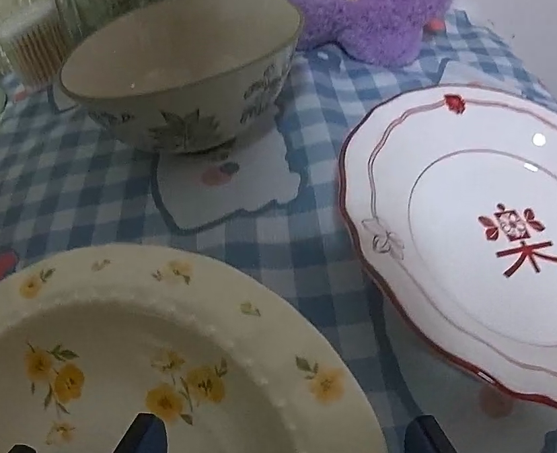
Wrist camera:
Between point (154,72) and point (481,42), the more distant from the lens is point (481,42).
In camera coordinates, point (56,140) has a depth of 26.1 centimetres.
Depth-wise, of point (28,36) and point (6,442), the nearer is point (6,442).
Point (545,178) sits 19.6 centimetres from the camera.
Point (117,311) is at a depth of 14.3 centimetres.
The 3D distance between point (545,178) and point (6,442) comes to 29.4 centimetres.
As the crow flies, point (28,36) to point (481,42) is 37.2 centimetres.
